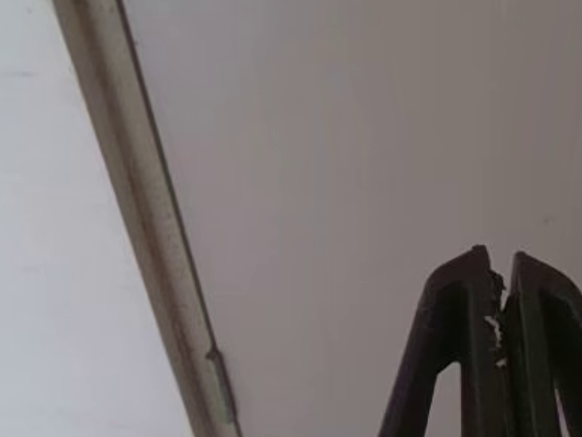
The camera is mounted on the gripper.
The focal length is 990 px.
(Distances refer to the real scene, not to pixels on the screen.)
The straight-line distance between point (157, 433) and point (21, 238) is 26.3 centimeters.
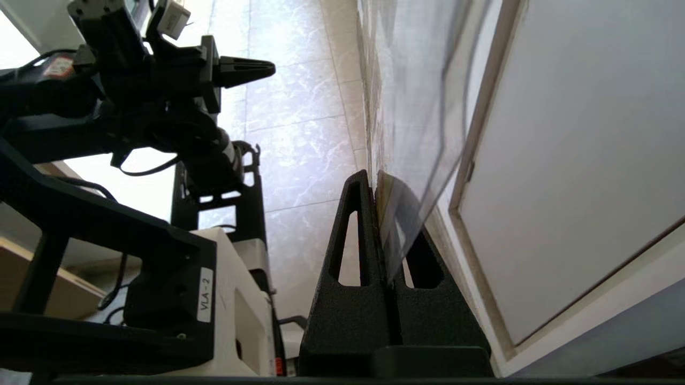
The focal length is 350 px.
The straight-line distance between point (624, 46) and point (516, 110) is 31.6 centimeters.
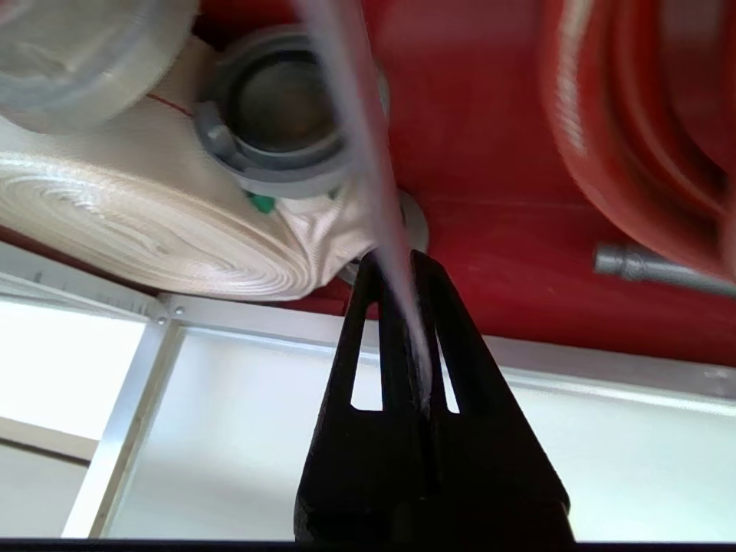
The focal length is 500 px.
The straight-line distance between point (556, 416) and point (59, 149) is 39.5 centimeters.
